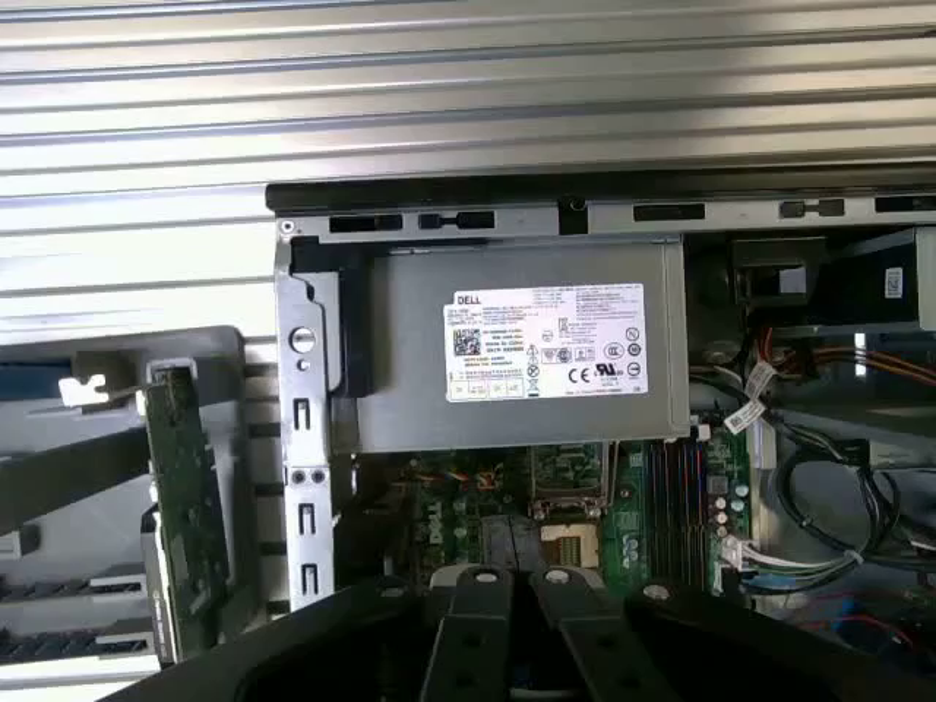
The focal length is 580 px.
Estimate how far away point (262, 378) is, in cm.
37.6
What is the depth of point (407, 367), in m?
0.221
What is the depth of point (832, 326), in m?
0.280
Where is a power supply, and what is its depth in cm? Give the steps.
Position in the image: (512, 367)
Edges: (371, 349), (685, 333)
Apparent size = sqrt((685 - 371)**2 + (349 - 333)**2) = 314 px
True size ~ 12.1 cm
Distance = focal length * true size / apparent size = 580 * 12.1 / 314 = 22.4 cm
